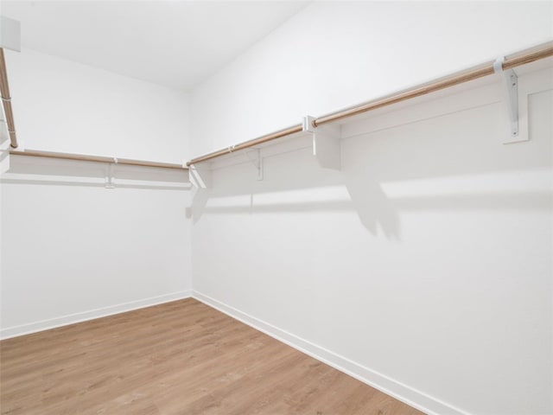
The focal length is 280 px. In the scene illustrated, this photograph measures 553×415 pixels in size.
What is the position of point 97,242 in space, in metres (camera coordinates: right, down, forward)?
(-1.77, 0.34, 2.79)

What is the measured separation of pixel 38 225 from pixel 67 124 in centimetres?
96

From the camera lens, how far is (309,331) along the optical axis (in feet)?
6.61

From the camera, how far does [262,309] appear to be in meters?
2.42

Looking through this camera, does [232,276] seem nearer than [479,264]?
No

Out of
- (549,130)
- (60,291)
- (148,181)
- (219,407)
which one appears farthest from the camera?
(148,181)

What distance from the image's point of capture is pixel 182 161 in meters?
3.40

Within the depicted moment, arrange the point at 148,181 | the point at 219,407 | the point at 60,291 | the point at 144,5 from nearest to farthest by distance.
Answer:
the point at 219,407
the point at 144,5
the point at 60,291
the point at 148,181

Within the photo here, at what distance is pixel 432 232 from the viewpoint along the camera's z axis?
1.42 m

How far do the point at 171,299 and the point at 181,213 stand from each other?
0.99m

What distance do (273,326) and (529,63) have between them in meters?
2.16

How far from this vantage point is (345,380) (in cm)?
169

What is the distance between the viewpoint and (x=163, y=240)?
10.6 feet

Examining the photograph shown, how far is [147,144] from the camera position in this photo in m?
3.14

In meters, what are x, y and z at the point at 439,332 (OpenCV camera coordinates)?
(0.80, 0.61, 1.39)

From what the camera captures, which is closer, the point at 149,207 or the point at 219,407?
the point at 219,407

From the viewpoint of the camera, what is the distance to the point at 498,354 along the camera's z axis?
1.21 meters

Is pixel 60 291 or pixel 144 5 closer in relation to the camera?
pixel 144 5

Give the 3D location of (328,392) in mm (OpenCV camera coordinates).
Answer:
(293, 1034, 1589)

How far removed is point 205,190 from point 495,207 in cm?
263

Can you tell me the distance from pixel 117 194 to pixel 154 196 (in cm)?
36

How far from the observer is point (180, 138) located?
11.1ft

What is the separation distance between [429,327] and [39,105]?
344 cm
